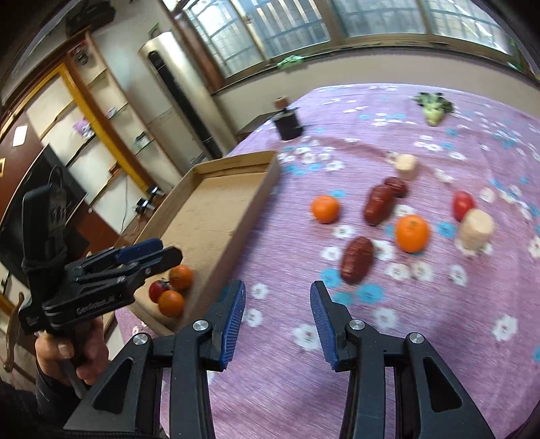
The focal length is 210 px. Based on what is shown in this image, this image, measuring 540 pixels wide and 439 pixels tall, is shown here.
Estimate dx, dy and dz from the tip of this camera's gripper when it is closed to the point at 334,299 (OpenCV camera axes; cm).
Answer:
(5.2, 2.3, 4.4)

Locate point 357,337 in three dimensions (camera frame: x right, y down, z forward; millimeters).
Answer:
(32, 41, 69)

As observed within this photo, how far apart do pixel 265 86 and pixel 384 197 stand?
1692mm

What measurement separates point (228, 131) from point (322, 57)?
1.199 meters

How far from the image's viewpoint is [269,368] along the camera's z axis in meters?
0.151

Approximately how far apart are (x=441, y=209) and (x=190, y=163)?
92.62 inches

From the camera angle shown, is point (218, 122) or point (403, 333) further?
point (218, 122)

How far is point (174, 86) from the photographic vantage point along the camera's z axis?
1.342m

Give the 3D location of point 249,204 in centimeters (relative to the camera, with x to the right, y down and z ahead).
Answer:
(-3.2, -3.4, 25.3)

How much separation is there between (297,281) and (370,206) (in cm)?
10.7

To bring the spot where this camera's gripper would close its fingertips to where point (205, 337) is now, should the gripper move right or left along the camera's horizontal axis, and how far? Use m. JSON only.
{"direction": "left", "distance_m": 0.029}

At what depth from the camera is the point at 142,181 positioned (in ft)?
5.519

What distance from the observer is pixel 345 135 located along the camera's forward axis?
1.121 ft

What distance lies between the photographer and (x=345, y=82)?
104.5 cm

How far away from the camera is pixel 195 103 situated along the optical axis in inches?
59.91

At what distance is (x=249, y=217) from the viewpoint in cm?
25.8

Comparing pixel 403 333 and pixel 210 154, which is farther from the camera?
pixel 210 154

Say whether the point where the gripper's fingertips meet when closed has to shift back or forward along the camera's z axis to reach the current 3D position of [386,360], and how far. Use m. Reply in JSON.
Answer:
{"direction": "back", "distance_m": 0.067}

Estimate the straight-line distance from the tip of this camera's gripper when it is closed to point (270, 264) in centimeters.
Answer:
9.8

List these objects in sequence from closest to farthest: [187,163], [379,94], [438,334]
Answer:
[438,334] < [379,94] < [187,163]

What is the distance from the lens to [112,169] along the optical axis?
1.458m

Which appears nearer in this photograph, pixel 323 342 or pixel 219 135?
pixel 323 342

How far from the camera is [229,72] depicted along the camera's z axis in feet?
5.440

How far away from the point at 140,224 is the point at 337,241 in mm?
1894

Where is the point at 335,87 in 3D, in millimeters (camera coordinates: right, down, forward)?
(210, -508, 576)

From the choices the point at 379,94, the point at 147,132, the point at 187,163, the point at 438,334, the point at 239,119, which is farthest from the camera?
the point at 187,163

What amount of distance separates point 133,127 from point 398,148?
2.170 m
